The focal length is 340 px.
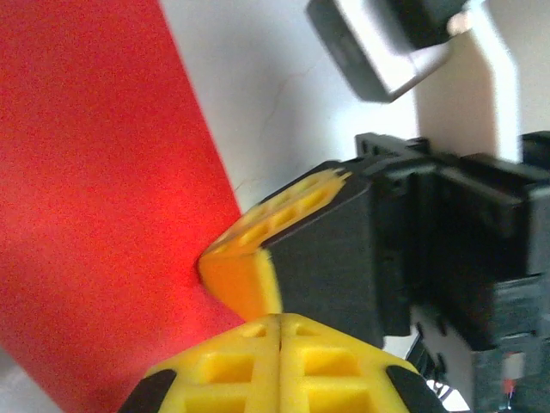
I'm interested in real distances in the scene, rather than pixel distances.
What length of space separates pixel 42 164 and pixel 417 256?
11.6cm

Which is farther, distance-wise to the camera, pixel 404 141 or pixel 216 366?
pixel 404 141

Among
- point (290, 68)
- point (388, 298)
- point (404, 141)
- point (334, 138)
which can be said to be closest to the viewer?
point (388, 298)

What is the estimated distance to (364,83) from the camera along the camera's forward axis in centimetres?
11.7

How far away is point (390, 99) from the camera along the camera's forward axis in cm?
10.7

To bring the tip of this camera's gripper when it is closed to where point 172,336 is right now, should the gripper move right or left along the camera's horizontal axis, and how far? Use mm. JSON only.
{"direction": "left", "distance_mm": 40}

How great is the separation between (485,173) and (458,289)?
0.03 m

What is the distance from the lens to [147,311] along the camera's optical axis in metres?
0.12

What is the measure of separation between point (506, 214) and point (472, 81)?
1.67 inches

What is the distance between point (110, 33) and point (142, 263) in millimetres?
72

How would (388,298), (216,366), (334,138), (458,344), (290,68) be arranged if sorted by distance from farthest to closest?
(334,138)
(290,68)
(388,298)
(458,344)
(216,366)

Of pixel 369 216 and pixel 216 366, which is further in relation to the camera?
pixel 369 216

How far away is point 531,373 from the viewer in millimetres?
92

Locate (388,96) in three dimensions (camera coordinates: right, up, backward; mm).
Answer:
(36, 34, -105)

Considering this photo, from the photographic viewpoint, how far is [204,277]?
0.13 m

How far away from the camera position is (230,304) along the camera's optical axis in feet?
0.40

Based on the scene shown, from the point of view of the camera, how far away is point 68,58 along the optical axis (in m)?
0.09

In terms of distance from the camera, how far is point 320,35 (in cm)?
12.6

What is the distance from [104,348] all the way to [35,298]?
2.7cm

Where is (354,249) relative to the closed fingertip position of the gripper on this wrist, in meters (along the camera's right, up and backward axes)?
(0.023, 0.022, -0.010)

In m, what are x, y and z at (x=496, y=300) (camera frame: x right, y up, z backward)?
(0.054, -0.023, -0.082)

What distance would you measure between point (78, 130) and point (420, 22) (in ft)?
0.32

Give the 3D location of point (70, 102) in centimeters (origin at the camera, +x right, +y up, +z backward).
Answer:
(-5.7, 2.9, -9.3)

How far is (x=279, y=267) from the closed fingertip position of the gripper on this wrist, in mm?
20

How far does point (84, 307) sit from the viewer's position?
0.332 ft

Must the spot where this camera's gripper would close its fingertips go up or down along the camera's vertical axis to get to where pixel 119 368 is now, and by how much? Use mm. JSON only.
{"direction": "down", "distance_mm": 19}

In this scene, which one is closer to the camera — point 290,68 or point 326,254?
point 326,254
